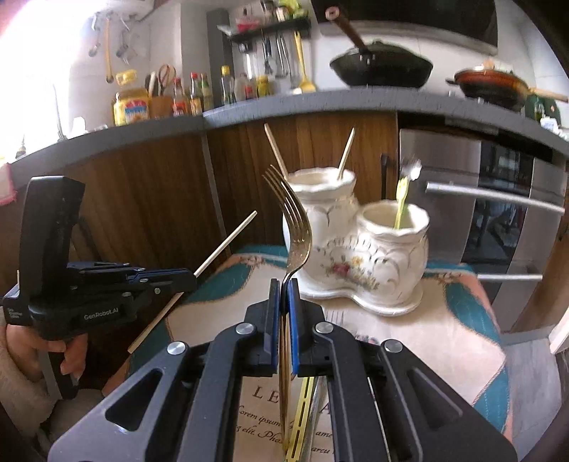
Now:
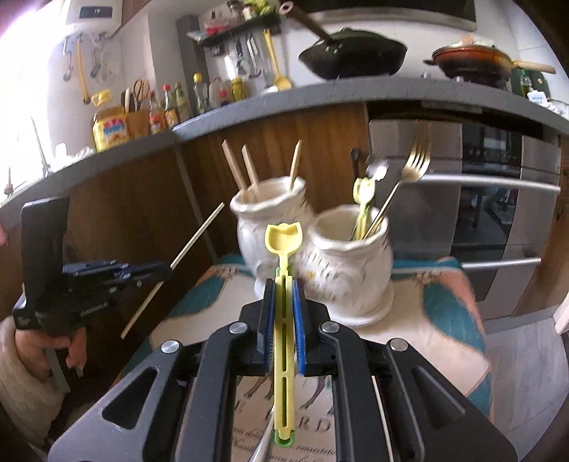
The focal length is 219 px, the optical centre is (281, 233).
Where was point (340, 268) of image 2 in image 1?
[389, 254]
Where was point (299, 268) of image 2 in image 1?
[347, 254]
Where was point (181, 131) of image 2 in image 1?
[212, 117]
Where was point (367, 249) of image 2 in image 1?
[413, 238]
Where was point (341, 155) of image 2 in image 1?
[370, 159]
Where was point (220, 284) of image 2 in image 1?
[246, 272]
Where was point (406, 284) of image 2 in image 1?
[429, 282]
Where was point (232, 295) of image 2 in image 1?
[259, 284]
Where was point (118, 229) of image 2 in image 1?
[137, 206]
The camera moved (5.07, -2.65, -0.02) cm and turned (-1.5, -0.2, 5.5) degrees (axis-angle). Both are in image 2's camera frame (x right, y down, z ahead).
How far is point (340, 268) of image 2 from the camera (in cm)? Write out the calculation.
In image 1: (389, 254)
Lens distortion: too large to triangulate
Depth ≈ 18.8 cm
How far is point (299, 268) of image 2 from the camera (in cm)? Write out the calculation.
In image 1: (347, 254)
Lens distortion: small
Without the rotation = (347, 254) rotated by (1.5, 0.2, -5.5) degrees = (349, 242)
Parallax in x = 349 - 299 = 50 px
Pixels from centre = 349 - 281 = 68 px
Depth = (focal length · move right - pixels from centre · move ahead) / parallax = (219 · 5.07 - 68 · (-0.02)) / 50 = (1110.33 - (-1.36)) / 50 = 1111.69 / 50 = 22.2 cm
